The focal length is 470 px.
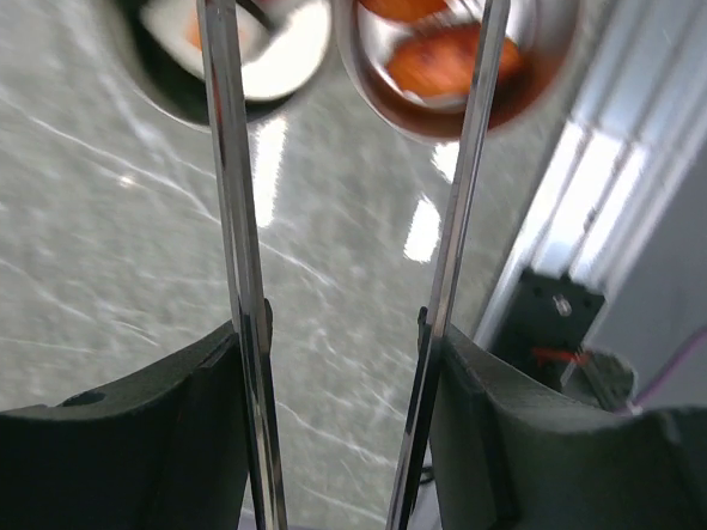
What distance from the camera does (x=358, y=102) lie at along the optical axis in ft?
0.974

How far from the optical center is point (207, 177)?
1.066 ft

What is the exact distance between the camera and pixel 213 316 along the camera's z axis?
37.9 cm

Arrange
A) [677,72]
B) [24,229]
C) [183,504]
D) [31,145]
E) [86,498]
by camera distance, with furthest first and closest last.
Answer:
[24,229], [31,145], [677,72], [183,504], [86,498]

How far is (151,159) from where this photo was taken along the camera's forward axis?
0.321 m

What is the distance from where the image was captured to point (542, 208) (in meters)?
0.325

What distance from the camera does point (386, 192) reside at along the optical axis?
0.324 m

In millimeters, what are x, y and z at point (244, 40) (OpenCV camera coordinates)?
(-55, -113, 235)

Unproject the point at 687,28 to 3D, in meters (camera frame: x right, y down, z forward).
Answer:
(0.197, -0.140, 0.268)

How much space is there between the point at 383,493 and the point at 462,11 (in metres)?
0.433

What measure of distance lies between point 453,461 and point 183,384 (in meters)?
0.055

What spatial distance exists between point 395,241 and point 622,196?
0.525 ft

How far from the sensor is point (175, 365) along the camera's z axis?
0.094 m

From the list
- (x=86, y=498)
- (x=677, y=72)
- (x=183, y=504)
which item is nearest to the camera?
(x=86, y=498)

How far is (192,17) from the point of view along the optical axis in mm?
232

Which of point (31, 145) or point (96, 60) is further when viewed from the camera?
point (31, 145)

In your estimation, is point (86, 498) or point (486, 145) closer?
point (86, 498)

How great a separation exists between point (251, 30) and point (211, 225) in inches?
5.92

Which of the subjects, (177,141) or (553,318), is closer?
(177,141)

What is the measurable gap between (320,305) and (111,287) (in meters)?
0.164

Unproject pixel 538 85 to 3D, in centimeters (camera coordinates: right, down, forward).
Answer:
(9.7, -9.4, 24.0)

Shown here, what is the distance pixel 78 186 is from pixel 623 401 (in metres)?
0.462

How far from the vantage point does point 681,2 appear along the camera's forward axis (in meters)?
0.262
